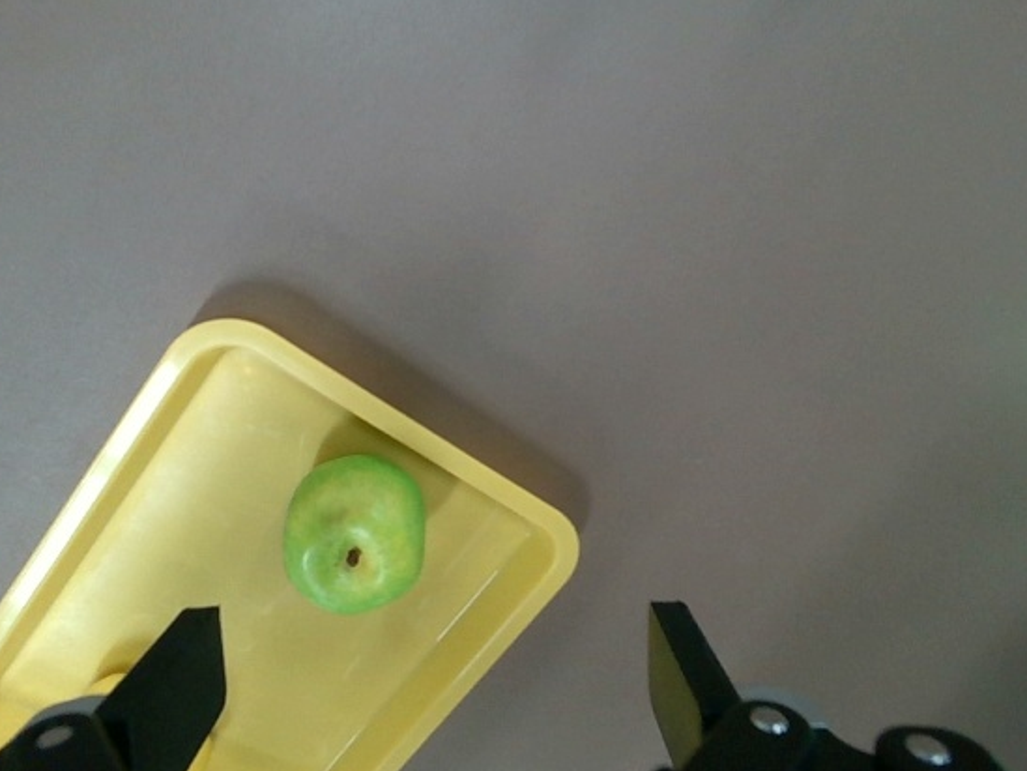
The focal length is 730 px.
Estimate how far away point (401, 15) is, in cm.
34.6
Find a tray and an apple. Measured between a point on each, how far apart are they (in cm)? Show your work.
Tray: at (171, 521), depth: about 41.8 cm
Apple: at (354, 538), depth: about 36.4 cm
Offset in the image plane: about 11.6 cm
Depth offset = 41.8 - 36.4 = 5.4 cm
Straight-line distance = sqrt(offset in the image plane^2 + depth offset^2) = sqrt(11.6^2 + 5.4^2) = 12.8 cm
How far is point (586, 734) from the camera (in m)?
0.527
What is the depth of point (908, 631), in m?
0.534
